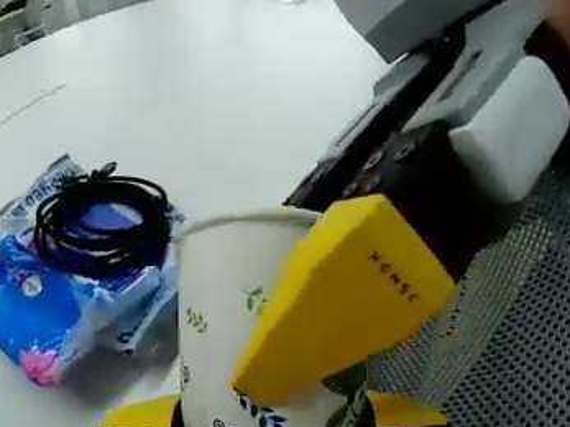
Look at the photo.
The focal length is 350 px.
Give me the depth of the point at [298, 91]. Use centimetres. About 48.4 centimetres.
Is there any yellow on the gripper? Yes, its fingers are yellow.
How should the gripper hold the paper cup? Hold it gently, because squeezing too hard could crush its thin sides.
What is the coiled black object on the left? It is a thin black cable wound into loops.
